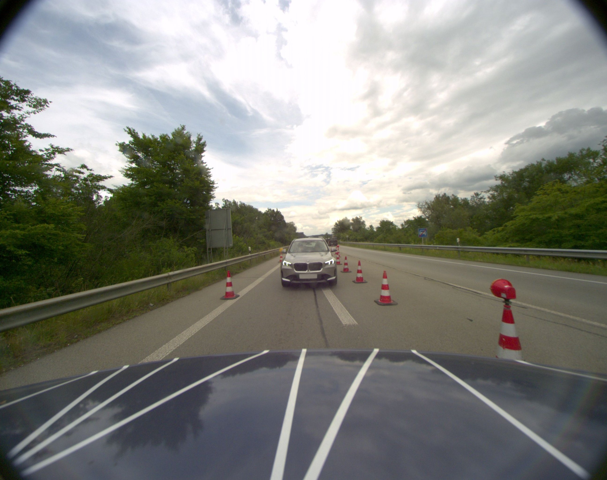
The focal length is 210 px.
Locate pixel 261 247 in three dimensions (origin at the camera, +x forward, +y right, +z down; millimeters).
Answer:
(23410, -4767, 553)

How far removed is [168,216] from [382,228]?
185 feet

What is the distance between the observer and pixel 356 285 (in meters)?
7.20

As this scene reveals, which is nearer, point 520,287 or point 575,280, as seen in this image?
point 520,287

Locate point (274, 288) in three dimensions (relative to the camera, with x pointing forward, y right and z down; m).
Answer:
(7.66, -1.09, 1.64)

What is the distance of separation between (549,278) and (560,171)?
6682 cm

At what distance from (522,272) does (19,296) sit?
618 inches

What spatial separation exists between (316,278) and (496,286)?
563 cm

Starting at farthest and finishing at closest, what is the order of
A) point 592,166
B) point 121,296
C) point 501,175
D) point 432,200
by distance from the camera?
1. point 501,175
2. point 432,200
3. point 592,166
4. point 121,296

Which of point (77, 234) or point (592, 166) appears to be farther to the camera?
point (592, 166)

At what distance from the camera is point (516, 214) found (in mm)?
13868

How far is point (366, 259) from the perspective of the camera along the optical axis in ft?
53.0

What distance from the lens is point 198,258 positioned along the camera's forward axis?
1329cm

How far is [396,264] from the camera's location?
12.9m

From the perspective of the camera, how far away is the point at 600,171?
1378 centimetres

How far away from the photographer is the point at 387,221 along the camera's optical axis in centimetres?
6088

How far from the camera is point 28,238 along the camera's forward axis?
451 cm

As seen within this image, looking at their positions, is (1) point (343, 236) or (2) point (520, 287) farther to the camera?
(1) point (343, 236)

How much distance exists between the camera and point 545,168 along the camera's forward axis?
51.5 metres

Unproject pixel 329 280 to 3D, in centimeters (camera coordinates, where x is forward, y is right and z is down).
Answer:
(654, 75, 118)

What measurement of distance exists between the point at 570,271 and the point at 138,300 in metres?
14.4

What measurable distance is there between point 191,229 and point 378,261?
42.6ft

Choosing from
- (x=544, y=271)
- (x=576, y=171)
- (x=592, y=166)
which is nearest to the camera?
(x=544, y=271)
